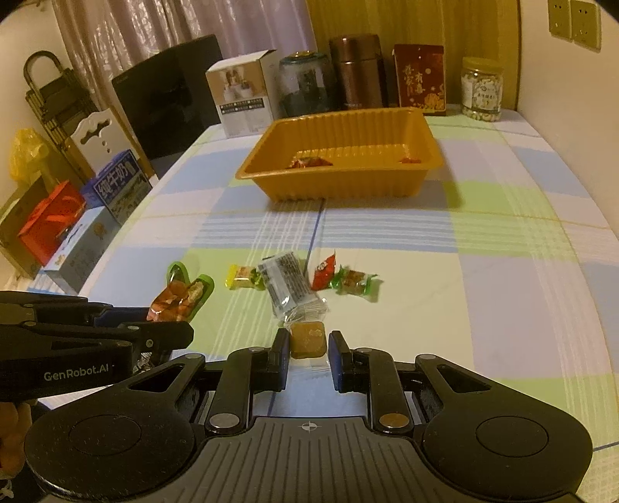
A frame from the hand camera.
### In the actual world, the grey-black packet at pixel [288, 284] is how far from the spot at pixel [524, 243]? No need to be exact.
approx. 28 cm

### Checking: how far is the grey-black packet at pixel [288, 284] from my camera right now? No need to be exact.
approx. 28 cm

### Camera-to-spot at pixel [194, 165] range? No need to be exact.
approx. 57 cm

### What is the direct line distance between the spot at pixel [483, 68] and the spot at pixel [471, 284]? No need to be exact.
approx. 49 cm

### I'd like the distance from the camera to the spot at pixel [286, 108]. No need to be exact.
approx. 59 cm

